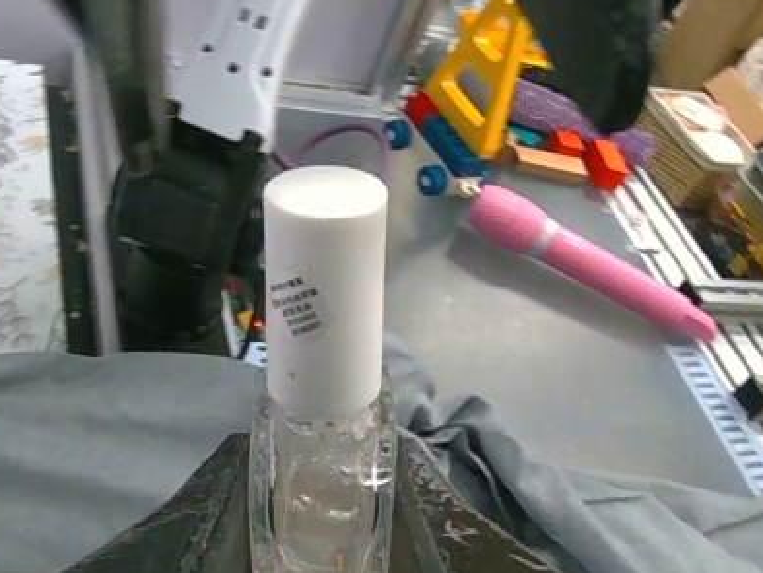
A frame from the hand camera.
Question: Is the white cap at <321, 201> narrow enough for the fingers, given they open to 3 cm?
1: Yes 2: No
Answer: 1: Yes

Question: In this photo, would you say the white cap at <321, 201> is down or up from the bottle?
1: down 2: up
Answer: 2: up

